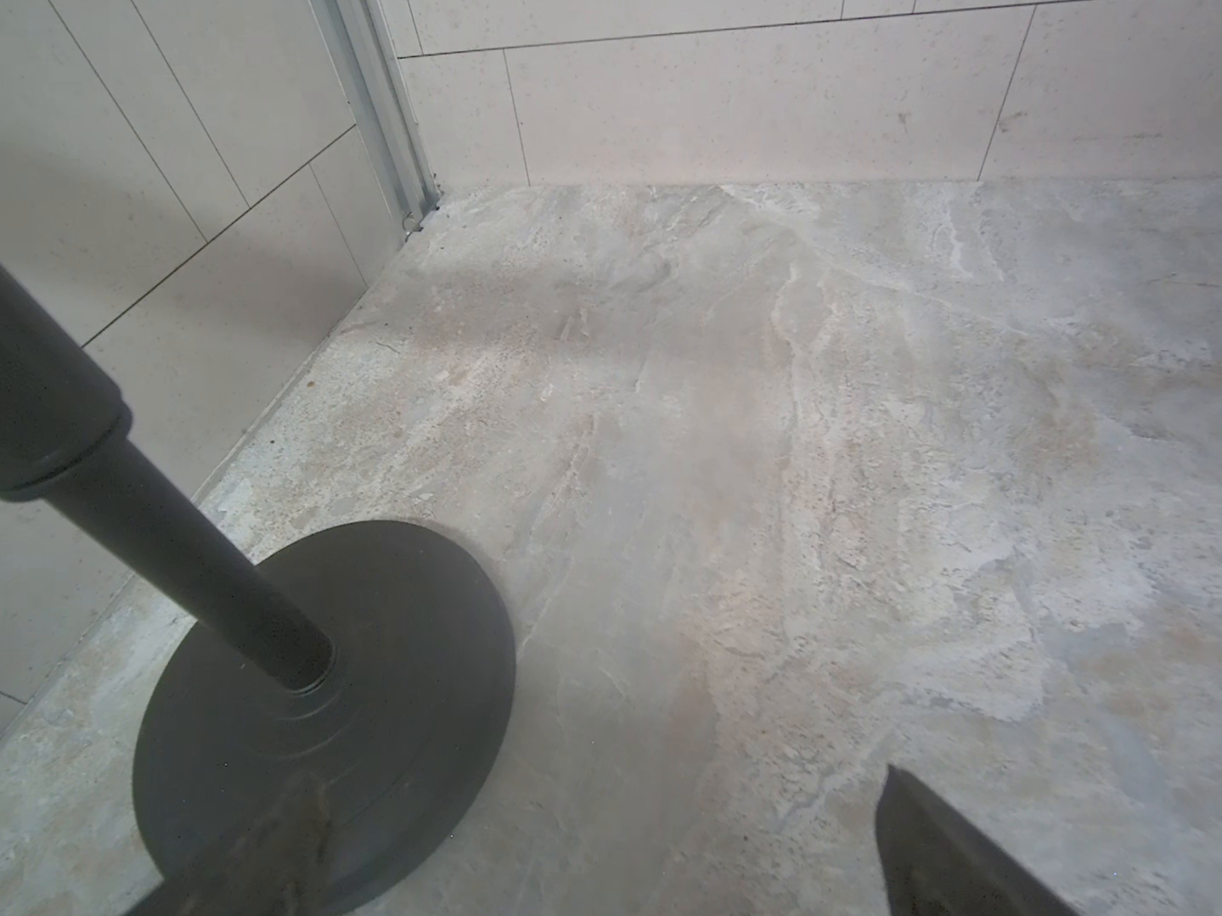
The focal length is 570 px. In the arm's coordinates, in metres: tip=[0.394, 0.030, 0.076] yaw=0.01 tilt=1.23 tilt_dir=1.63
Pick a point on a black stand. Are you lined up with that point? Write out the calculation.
Black stand: pixel (340, 669)
Where the gripper would land if it went straight down: (641, 865)
Gap right in the picture ≈ -0.088 m
Gap up in the picture ≈ 0.046 m
Picture right, in the arm's axes = (cos(yaw), sin(yaw)) = (cos(0.01), sin(0.01)) = (1.000, 0.010)
Picture up, in the arm's axes = (-sin(yaw), cos(yaw)) = (-0.010, 1.000)
Move = gap right · picture right + gap up · picture up = -0.088 · (1.000, 0.010) + 0.046 · (-0.010, 1.000) = (-0.088, 0.045) m
Target = tip + move = (0.394, 0.030) + (-0.088, 0.045) = (0.306, 0.075) m
Length of the move = √((-0.088)² + 0.045²) = 0.099 m
Lined up (within 0.02 m)? 0.099 ≥ 0.02, so no
